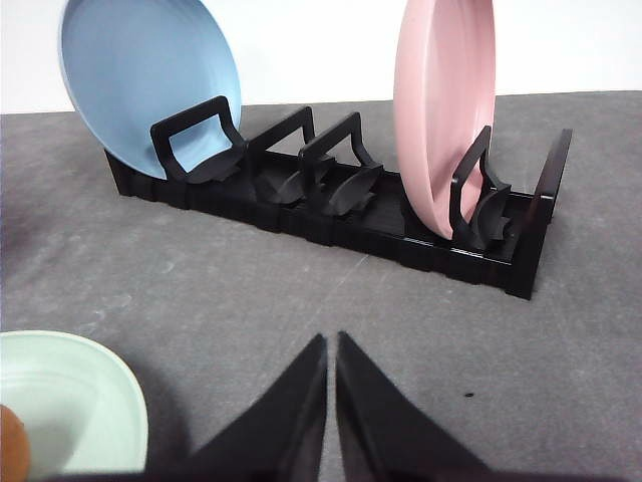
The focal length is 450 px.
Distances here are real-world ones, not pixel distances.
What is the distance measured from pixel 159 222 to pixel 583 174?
0.416m

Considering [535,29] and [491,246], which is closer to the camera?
[491,246]

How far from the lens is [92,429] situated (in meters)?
0.235

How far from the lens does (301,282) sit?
1.101ft

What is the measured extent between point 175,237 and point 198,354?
146mm

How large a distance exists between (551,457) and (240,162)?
390 mm

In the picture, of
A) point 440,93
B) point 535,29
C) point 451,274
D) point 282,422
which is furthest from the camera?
point 535,29

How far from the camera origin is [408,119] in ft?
0.836

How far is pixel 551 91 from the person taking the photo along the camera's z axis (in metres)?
0.679

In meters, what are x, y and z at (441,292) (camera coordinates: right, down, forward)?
(0.079, 0.037, 0.318)

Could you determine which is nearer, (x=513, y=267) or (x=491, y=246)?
(x=513, y=267)

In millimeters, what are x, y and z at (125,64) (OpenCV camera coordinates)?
(-192, -165, 430)

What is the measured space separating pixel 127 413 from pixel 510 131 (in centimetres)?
51.6

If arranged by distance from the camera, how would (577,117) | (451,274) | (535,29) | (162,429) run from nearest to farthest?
(162,429) < (451,274) < (577,117) < (535,29)

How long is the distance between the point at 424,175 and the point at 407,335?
10.0 centimetres

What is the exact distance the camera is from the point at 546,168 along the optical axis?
311 millimetres

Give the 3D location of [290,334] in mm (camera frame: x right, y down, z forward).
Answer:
(-25, 61, 291)

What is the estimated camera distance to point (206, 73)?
503 millimetres

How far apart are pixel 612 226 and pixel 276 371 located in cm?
30.0

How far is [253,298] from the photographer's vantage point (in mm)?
323

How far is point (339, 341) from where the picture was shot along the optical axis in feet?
0.397

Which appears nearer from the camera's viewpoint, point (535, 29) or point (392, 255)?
point (392, 255)

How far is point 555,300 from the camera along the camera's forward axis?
306 mm
